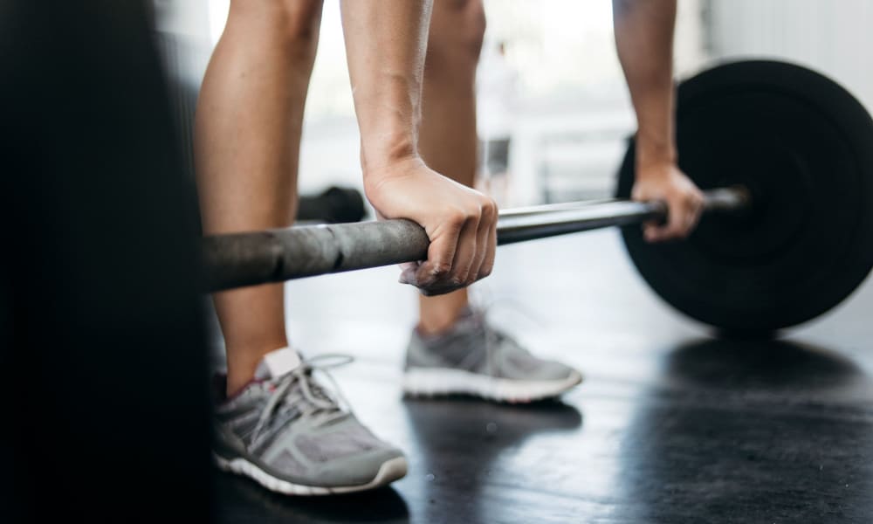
less depth (the sneaker sole seen at (300,489) vs the spot at (27,348)): the spot at (27,348)
straight-line distance the gray sneaker seen at (300,433) to the sneaker sole seen at (300,489): 7 centimetres
the gray sneaker seen at (300,433) range from camera: 129 centimetres
